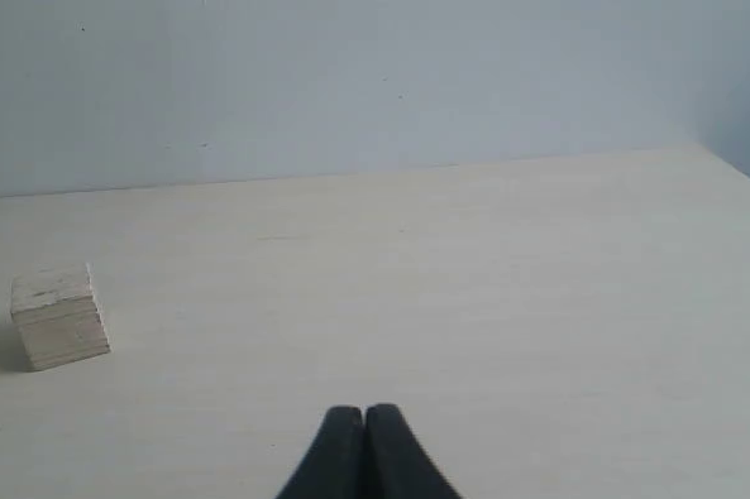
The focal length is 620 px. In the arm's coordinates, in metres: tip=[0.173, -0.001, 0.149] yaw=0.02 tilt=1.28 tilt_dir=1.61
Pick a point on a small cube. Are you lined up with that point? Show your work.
Small cube: pixel (58, 317)
Where the gripper would land if it went straight down: below the picture
Offset right in the picture ≈ -0.200 m
Offset up in the picture ≈ 0.238 m
Picture right, in the arm's axes = (cos(yaw), sin(yaw)) = (cos(0.02), sin(0.02)) = (1.000, 0.020)
Picture up, in the arm's axes = (-sin(yaw), cos(yaw)) = (-0.020, 1.000)
Move = offset right × picture right + offset up × picture up = -0.200 × (1.000, 0.020) + 0.238 × (-0.020, 1.000) = (-0.205, 0.234) m
Goal = tip + move = (0.173, -0.001) + (-0.205, 0.234) = (-0.032, 0.233) m
Distance to move = √((-0.205)² + 0.234²) = 0.311 m
Lined up (within 0.02 m)? 0.311 ≥ 0.02, so no
